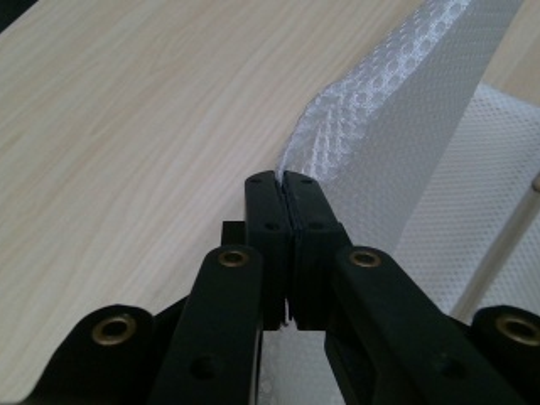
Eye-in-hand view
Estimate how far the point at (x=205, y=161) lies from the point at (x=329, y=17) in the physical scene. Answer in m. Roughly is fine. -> 0.17 m
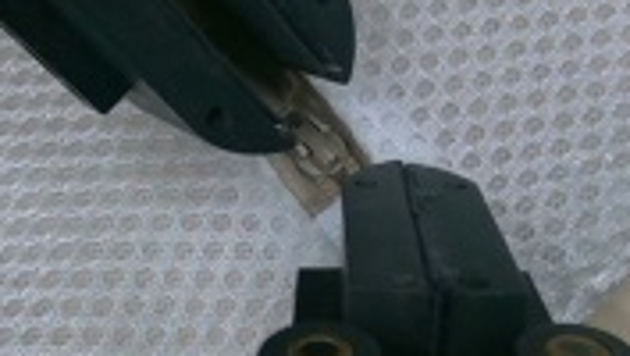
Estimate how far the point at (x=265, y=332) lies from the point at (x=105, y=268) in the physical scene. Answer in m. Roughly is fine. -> 0.03 m
